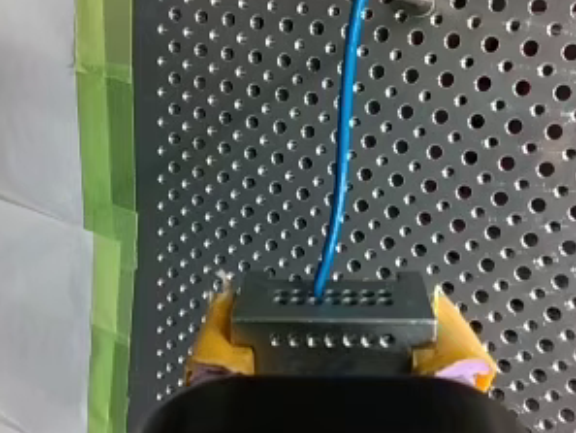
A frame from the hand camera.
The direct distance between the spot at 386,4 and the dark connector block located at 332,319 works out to 25.7 cm.
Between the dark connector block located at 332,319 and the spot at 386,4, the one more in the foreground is the dark connector block located at 332,319.
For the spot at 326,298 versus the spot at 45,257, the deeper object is the spot at 45,257.
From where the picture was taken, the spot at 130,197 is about 44.0 cm away.
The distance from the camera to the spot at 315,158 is 36.6 cm.
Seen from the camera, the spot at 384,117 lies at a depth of 34.0 cm.
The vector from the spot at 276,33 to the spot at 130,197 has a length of 16.7 cm.
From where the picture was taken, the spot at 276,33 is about 35.8 cm away.
